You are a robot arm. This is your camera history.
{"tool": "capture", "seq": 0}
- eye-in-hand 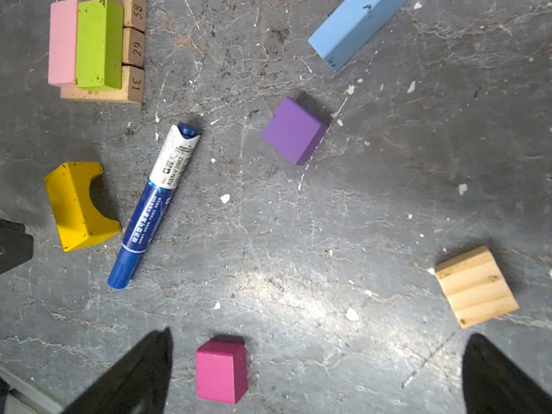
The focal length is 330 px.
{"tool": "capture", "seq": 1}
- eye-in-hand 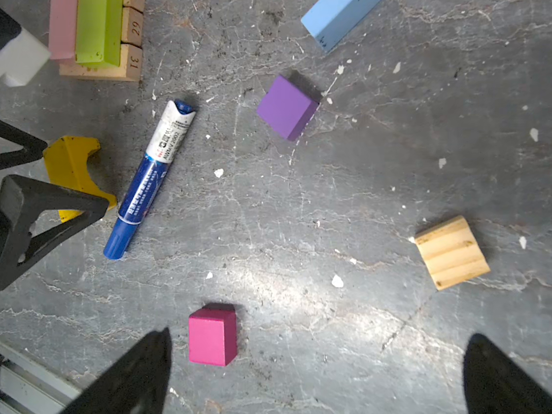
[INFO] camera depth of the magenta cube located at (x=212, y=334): 9 inches
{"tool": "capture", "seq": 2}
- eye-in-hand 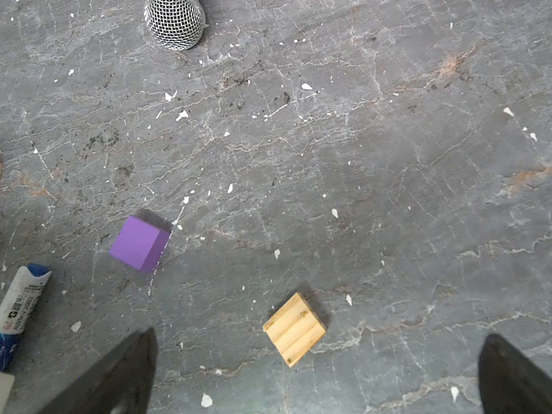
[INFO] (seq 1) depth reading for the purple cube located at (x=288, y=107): 8 inches
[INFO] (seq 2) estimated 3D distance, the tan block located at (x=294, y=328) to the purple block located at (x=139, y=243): 5 inches
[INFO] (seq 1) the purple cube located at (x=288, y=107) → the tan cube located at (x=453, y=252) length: 5 inches
